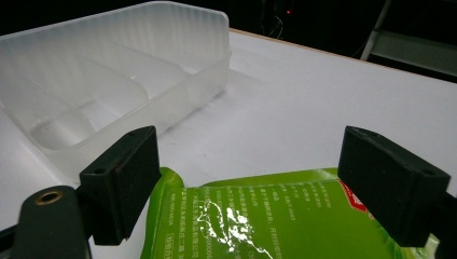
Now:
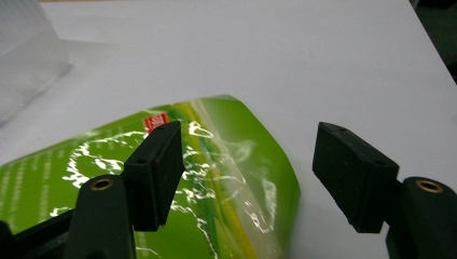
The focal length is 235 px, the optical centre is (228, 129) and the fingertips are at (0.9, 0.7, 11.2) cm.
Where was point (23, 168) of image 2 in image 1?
[243, 200]
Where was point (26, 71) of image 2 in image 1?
[199, 88]
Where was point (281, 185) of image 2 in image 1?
out of view
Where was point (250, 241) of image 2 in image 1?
out of view
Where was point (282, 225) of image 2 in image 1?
out of view
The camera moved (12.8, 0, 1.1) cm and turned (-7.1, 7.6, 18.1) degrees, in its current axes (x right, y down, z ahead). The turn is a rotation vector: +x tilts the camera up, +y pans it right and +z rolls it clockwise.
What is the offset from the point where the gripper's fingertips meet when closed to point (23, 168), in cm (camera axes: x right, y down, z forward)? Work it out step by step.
Same point in image 1: (243, 200)
Lens distortion: small
With the camera's turn undone = (243, 200) rotated by (7.1, -7.6, -18.1) degrees = (228, 166)
Shift in x = 228 - 23 = 205 px
Pixels from centre = 228 - 228 = 0 px
Depth = (focal length * move right - pixels from centre * move ahead) / shift = (235 * 12.8 - 0 * 1.1) / 205 = (3008 - 0) / 205 = 3008 / 205 = 14.7 cm
Right of the camera ≈ -13.0 cm
Down from the camera ≈ 2.5 cm
Offset = (right, down, depth) - fingertips = (-13.0, 2.5, 14.7) - (0.9, 0.7, 11.2) = (-13.9, 1.8, 3.5) cm
Would the fingertips close on that exact spot? no
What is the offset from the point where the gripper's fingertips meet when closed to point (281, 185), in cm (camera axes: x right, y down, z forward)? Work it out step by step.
Same point in image 1: out of view, so can't triangulate
Estimated depth ≈ 14.9 cm
Right of the camera = (x - centre x) * depth / focal length = (281 - 228) * 14.9 / 235 = 3.4 cm
Down from the camera = (y - centre y) * depth / focal length = (185 - 129) * 14.9 / 235 = 3.6 cm
Offset = (right, down, depth) - fingertips = (3.4, 3.6, 14.9) - (0.9, 0.7, 11.2) = (2.5, 2.9, 3.7) cm
Would the fingertips close on that exact spot? no
